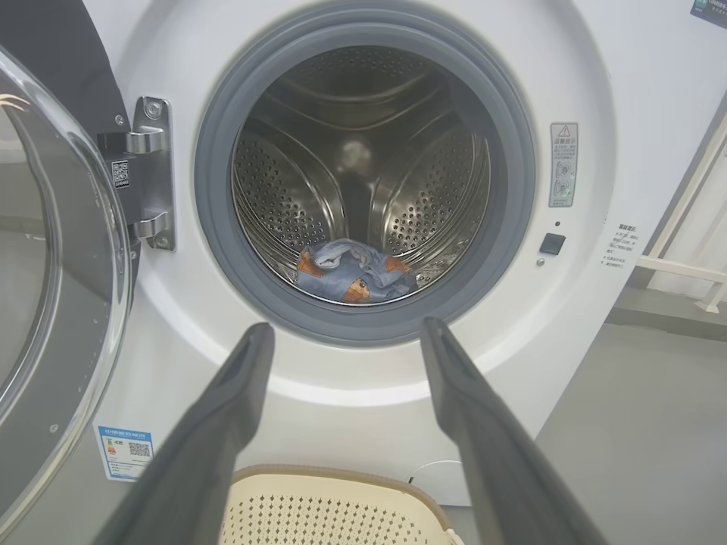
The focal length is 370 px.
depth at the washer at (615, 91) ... 305 mm
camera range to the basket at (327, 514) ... 466 mm
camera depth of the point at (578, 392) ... 891 mm
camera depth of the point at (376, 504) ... 459 mm
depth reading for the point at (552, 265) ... 398 mm
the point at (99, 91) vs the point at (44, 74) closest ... the point at (44, 74)
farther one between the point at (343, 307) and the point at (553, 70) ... the point at (343, 307)
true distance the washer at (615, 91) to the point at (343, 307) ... 362 mm
